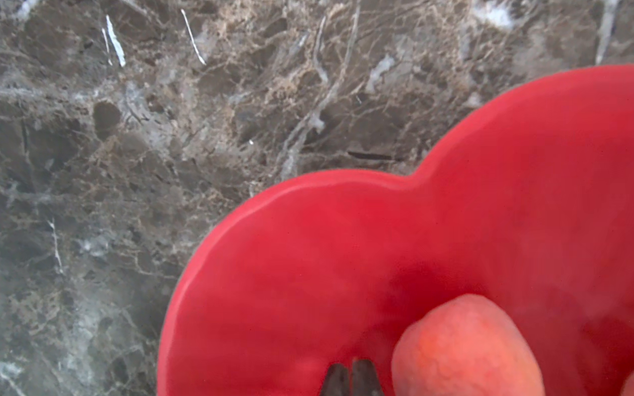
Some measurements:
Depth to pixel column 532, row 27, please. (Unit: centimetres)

Approx. 11.6 centimetres.

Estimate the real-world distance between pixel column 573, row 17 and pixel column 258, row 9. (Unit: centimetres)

Approx. 12.4 centimetres.

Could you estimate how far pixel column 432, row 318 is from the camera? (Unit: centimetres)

Approx. 9.5 centimetres.

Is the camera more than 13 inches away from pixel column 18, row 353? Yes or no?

No.

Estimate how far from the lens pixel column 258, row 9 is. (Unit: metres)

Approx. 0.150 metres.

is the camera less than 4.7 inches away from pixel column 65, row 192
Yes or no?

No.

